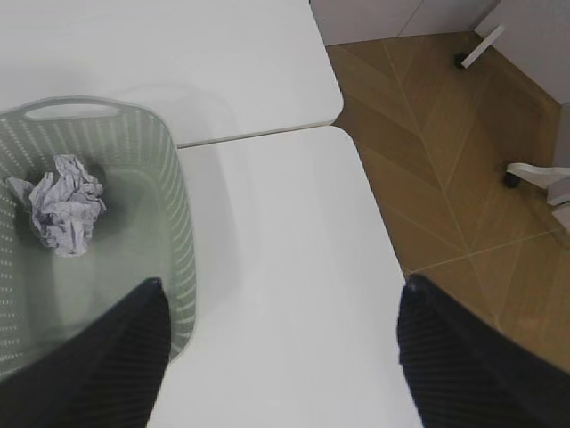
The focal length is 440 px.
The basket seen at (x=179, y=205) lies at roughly 376 millimeters from the camera.
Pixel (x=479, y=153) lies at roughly 1410 millimeters from the camera.
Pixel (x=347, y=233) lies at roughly 465 millimeters from the camera.
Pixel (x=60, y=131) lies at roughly 367 millimeters from the camera.
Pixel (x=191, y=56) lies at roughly 492 millimeters from the camera.
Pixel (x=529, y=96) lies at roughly 1549 millimeters from the camera.
